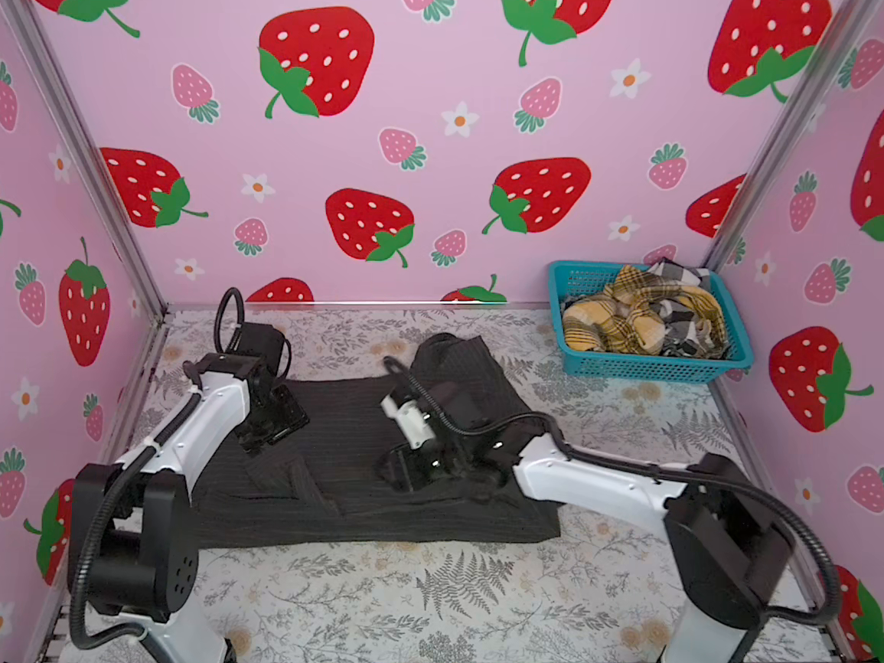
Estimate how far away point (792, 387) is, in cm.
95.5
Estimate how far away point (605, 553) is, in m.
0.895
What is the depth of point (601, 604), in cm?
84.4
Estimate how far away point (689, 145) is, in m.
0.996
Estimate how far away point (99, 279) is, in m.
1.045
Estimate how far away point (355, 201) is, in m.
1.080
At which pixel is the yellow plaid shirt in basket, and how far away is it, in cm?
(624, 321), 107.1 cm
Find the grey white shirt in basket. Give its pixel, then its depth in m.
(686, 331), 1.004 m
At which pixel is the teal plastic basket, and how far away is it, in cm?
(569, 279), 119.7 cm
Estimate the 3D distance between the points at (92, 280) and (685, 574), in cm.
102.9
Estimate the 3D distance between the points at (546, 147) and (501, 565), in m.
0.718
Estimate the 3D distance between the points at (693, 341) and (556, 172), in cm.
39.0
